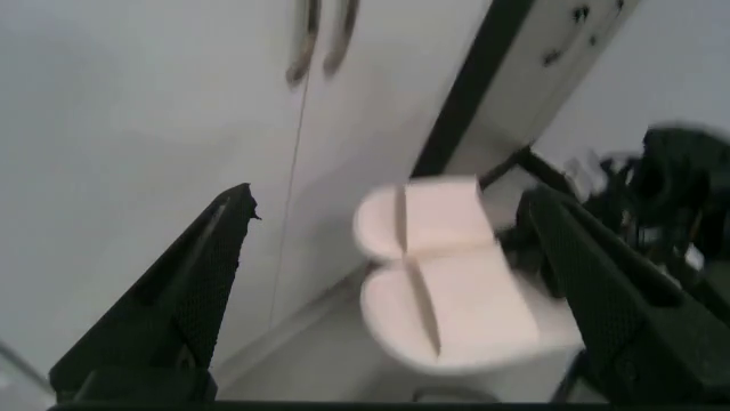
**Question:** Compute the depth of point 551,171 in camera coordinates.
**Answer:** Point 551,171 sits about 1.431 metres away.

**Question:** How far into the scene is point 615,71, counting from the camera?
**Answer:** Close to 1.162 metres.

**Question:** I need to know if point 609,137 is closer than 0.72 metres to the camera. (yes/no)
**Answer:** No.

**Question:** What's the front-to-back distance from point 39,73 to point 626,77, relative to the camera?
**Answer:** Close to 0.982 metres.

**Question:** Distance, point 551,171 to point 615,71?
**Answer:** 0.403 metres

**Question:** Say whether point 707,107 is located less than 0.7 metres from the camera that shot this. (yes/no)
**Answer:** No.

